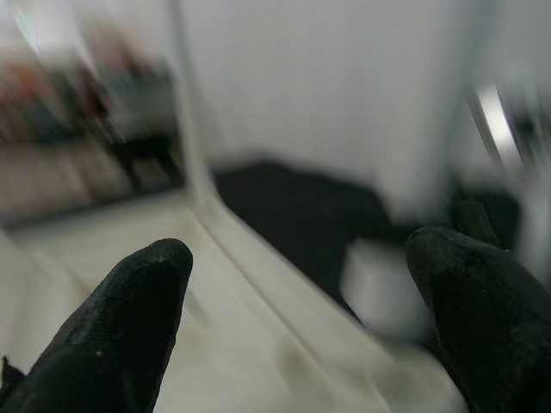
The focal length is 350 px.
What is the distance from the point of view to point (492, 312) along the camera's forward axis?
6.6cm

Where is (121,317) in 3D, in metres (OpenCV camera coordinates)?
(-0.029, 0.021, 0.066)

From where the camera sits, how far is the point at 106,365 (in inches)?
2.34

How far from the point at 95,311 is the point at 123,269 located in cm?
1.2

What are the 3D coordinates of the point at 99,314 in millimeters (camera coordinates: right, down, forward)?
(-33, 20, 64)

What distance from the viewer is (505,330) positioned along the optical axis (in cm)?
6.3

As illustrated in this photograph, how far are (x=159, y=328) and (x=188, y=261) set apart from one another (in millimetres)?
24

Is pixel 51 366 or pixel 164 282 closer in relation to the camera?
pixel 51 366

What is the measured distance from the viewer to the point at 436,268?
0.08m

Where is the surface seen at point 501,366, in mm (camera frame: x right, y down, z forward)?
(41, 29, 64)

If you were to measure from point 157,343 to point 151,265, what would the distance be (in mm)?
17

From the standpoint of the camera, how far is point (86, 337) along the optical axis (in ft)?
0.20

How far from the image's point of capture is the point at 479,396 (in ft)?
0.23

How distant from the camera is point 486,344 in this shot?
0.07 meters

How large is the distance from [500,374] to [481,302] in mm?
13

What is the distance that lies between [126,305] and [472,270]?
7.0cm

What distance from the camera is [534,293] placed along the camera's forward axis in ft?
0.21

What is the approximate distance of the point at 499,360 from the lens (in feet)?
0.21
